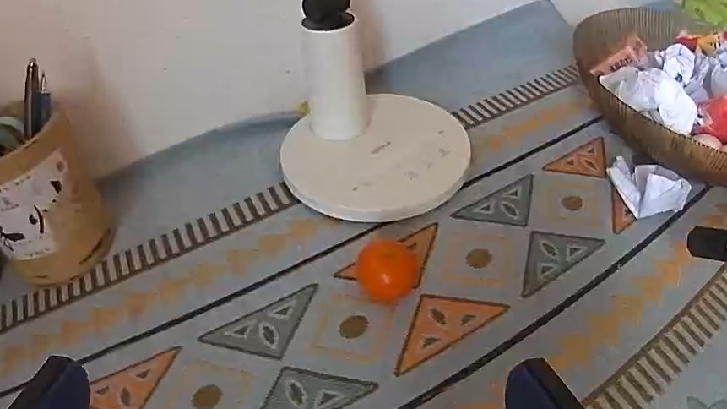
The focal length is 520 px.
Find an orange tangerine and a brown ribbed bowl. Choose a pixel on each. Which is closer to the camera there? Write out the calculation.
Orange tangerine: at (387, 269), depth: about 30.9 cm
Brown ribbed bowl: at (719, 155), depth: about 27.5 cm
Depths: 27.5 < 30.9
Closer to the camera: brown ribbed bowl
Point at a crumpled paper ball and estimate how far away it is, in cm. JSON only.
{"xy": [647, 184], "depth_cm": 31.7}
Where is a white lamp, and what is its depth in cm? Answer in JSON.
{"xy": [375, 155], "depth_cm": 40.9}
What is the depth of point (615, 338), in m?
0.273
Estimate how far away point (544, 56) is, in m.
0.516
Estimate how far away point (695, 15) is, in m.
0.521
